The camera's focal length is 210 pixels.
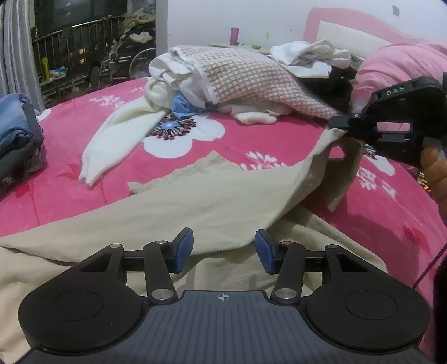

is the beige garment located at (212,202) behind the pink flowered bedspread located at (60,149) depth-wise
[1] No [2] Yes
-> [1] No
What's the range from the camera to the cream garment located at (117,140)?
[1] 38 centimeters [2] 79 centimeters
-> [1] 38 centimeters
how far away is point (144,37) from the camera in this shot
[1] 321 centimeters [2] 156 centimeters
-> [2] 156 centimeters
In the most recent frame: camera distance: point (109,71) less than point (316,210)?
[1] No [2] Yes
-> [1] No
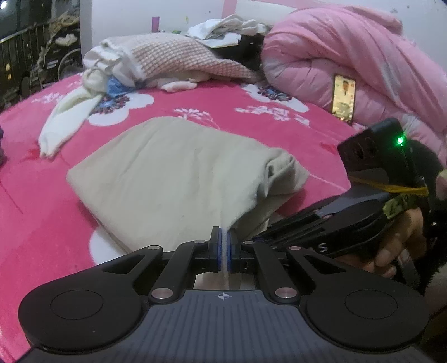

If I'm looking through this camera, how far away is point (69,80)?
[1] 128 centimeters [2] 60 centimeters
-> [2] 60 centimeters
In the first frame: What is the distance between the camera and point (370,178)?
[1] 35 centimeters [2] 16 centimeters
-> [1] 35 centimeters
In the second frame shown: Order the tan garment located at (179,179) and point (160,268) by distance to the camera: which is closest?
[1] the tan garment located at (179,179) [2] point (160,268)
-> [2] point (160,268)
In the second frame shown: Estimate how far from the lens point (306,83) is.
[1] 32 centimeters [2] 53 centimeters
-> [2] 53 centimeters
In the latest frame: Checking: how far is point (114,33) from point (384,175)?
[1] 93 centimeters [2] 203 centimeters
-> [2] 203 centimeters
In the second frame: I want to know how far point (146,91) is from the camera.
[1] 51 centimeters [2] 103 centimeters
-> [1] 51 centimeters
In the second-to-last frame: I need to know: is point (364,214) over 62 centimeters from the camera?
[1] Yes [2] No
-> [2] No
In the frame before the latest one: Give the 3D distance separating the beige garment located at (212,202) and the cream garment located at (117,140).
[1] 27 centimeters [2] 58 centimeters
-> [1] 27 centimeters
